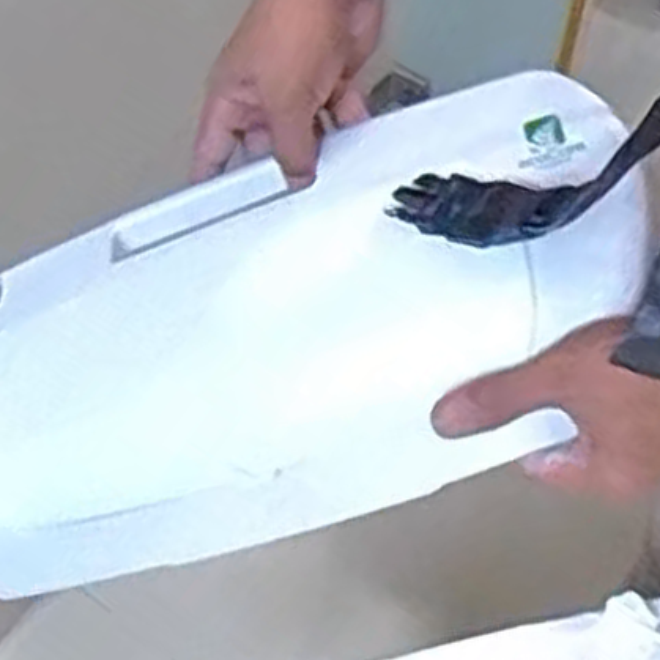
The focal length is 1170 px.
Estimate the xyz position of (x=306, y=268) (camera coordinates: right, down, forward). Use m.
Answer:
(-0.012, -0.031, 0.586)

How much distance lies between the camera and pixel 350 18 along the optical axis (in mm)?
585

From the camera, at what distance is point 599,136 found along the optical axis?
55.4 cm

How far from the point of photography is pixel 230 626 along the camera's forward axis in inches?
43.84

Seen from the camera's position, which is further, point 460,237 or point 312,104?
point 312,104

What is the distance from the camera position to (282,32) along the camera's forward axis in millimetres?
574

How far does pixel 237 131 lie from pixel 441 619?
67.1 cm

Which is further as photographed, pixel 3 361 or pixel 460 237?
pixel 3 361

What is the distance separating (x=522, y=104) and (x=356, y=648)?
2.288ft

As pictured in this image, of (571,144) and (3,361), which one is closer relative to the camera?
(571,144)

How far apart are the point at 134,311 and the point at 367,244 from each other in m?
0.131

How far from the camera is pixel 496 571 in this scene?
1165mm

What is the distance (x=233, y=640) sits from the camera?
111.0cm

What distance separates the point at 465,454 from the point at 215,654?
60.9 cm

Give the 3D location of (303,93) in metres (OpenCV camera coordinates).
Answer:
(-0.014, -0.117, 0.585)

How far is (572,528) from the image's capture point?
3.856ft

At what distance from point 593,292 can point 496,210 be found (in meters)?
0.060

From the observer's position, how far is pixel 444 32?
3.141ft

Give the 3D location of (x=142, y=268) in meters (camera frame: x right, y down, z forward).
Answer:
(-0.101, -0.033, 0.627)

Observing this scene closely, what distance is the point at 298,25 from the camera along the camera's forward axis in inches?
22.47

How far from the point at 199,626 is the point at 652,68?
1.100 metres
